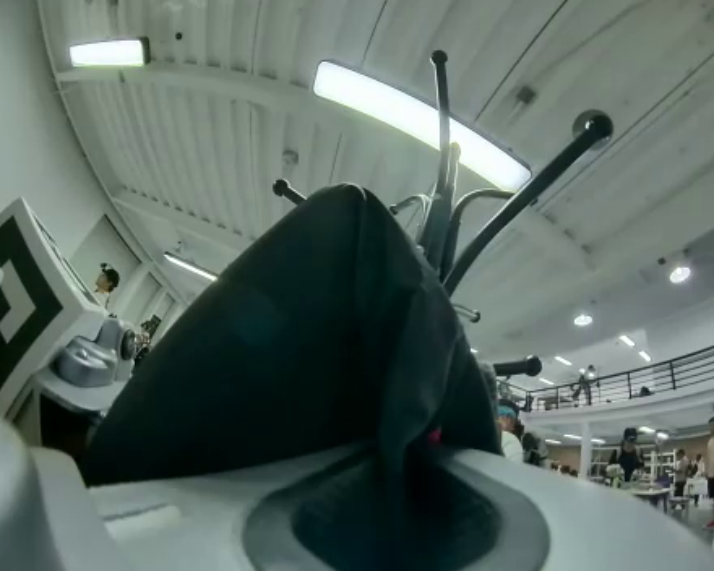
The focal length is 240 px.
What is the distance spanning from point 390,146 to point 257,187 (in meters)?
1.354

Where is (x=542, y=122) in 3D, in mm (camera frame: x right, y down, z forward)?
(969, -953, 1004)

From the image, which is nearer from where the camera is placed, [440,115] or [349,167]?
[440,115]

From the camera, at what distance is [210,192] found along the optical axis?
8.329ft

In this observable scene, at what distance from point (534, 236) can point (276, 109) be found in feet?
6.686

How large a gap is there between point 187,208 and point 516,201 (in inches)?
147.00

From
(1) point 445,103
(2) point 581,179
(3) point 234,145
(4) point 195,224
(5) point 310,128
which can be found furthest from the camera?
(4) point 195,224

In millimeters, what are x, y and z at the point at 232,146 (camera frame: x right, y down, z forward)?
(-1082, -1185, 1942)

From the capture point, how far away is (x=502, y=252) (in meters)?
1.851

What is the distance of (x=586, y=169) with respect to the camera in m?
1.051

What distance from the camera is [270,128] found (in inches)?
67.22

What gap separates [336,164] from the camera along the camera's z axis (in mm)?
1803

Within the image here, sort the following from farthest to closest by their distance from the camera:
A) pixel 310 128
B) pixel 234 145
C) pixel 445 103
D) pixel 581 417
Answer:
1. pixel 581 417
2. pixel 234 145
3. pixel 310 128
4. pixel 445 103

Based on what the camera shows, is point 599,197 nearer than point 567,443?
Yes

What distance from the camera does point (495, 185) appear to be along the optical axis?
1144 millimetres

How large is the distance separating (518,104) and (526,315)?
218.4 cm

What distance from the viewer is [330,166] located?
6.005 feet

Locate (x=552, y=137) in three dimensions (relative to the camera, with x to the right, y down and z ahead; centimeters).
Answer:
(106.0, -90.0, 103.4)

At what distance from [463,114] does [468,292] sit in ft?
5.826

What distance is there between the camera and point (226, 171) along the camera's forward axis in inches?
86.63

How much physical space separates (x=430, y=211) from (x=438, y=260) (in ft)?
0.205

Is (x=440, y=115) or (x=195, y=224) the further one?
(x=195, y=224)

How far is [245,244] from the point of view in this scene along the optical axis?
3.033 meters
